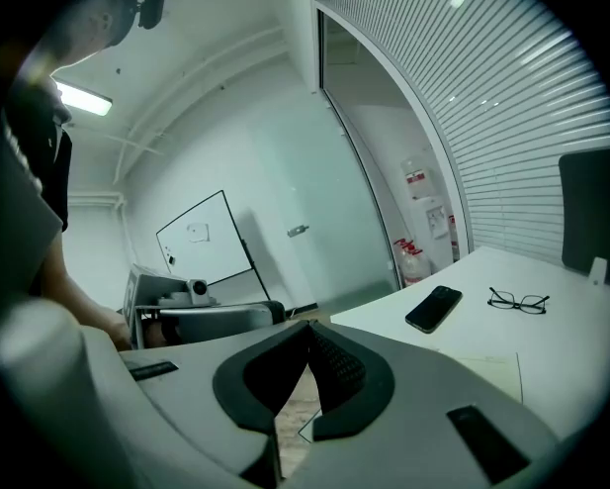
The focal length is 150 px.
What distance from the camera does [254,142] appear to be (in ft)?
4.351

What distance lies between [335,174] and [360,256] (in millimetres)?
827

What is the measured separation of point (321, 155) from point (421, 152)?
129.4 centimetres

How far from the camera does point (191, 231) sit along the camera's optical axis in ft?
4.816

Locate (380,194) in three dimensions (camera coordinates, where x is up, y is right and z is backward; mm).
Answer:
(562, 840, -1520)

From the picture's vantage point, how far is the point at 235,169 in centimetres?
162.6

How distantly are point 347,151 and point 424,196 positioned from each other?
3.132 ft

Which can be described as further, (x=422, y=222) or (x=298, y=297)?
(x=298, y=297)

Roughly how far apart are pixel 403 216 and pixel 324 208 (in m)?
0.968

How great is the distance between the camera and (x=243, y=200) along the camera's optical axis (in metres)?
1.682

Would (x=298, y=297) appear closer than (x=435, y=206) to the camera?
No

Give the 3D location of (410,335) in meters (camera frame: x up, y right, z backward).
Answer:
(-0.184, 0.212, -0.236)

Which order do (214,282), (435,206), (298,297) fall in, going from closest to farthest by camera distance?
(435,206), (214,282), (298,297)

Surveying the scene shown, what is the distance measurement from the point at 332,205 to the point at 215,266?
1.409 metres

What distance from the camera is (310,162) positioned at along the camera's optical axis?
131.0 cm

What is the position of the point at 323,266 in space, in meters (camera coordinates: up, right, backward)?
(-0.223, 0.187, -1.475)

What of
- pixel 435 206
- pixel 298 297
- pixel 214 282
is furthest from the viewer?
pixel 298 297

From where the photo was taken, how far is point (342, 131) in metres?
1.216

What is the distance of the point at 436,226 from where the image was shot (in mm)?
1276

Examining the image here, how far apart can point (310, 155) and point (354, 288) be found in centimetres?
139.4

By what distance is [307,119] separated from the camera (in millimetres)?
1227

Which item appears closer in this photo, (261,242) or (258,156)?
(258,156)

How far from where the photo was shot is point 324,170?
1311 millimetres
